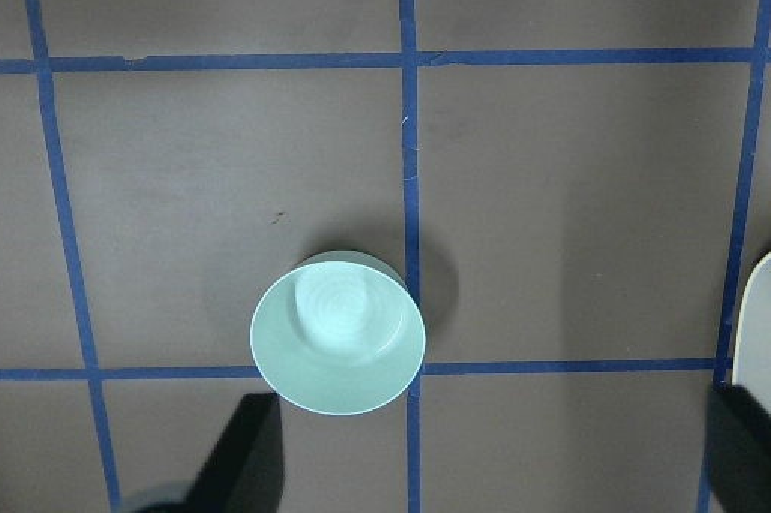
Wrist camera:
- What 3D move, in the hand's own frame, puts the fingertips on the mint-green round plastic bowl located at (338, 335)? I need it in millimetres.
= left by 90, down by 114, forward by 351
